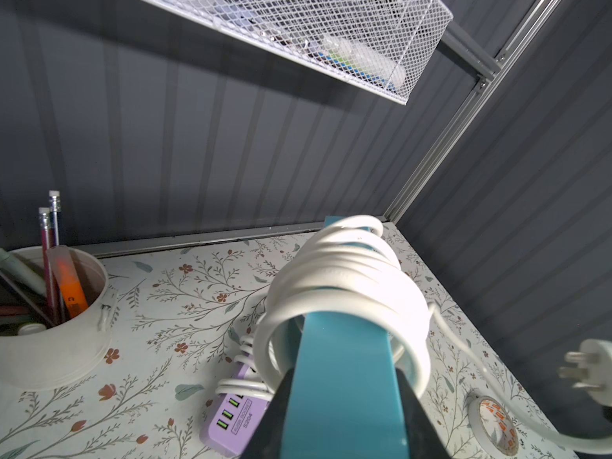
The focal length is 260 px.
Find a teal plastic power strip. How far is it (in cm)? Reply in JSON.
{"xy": [343, 430], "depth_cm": 6.1}
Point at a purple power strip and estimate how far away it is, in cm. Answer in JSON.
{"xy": [230, 425], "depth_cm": 28.7}
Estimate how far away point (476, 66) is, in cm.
56.6
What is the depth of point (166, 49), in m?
0.299
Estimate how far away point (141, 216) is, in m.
0.427
